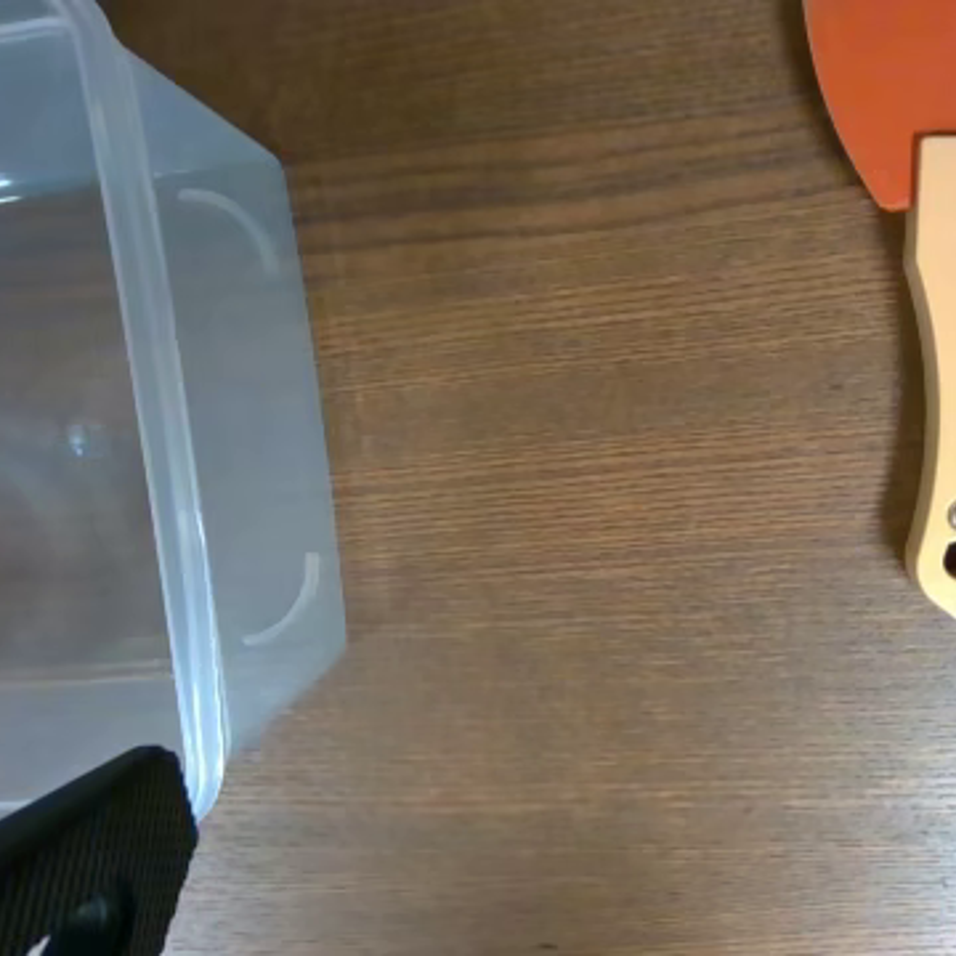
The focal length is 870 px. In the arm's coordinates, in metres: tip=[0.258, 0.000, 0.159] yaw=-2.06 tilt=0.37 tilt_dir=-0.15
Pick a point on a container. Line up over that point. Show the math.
Container: pixel (49, 574)
Going straight down, the gripper lands at: (665, 543)
Offset right in the picture ≈ -0.212 m
Offset up in the picture ≈ -0.017 m
Picture right, in the arm's axes = (cos(yaw), sin(yaw)) = (cos(-2.06), sin(-2.06)) = (-0.470, -0.883)
Picture up, in the arm's axes = (-sin(yaw), cos(yaw)) = (0.883, -0.470)
Move = offset right × picture right + offset up × picture up = -0.212 × (-0.470, -0.883) + (-0.017) × (0.883, -0.470) = (0.085, 0.195) m
Target = tip + move = (0.258, 0.000) + (0.085, 0.195) = (0.343, 0.195) m
Length of the move = √(0.085² + 0.195²) = 0.213 m
Lined up before the move (within 0.02 m)? 0.213 ≥ 0.02, so no
